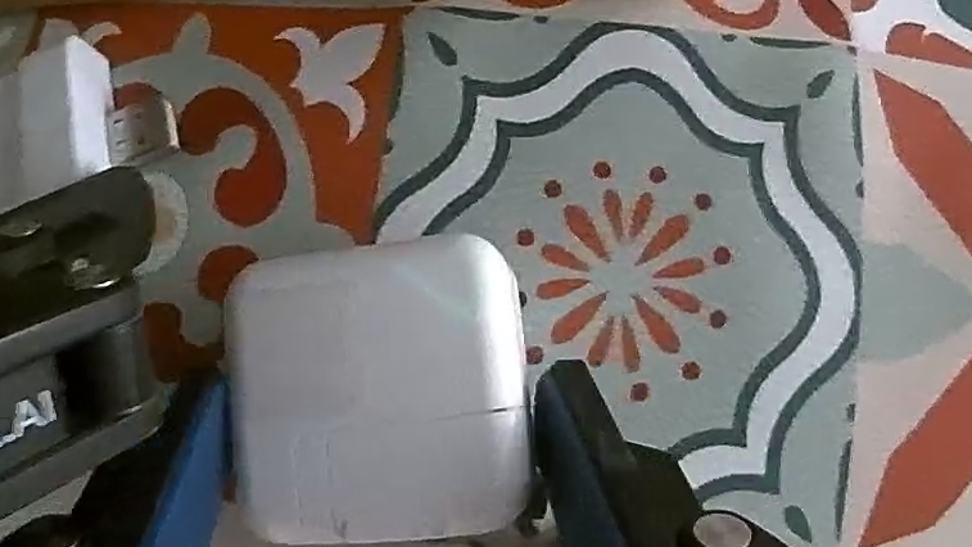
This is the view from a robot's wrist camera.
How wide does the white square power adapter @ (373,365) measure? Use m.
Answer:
around 0.041 metres
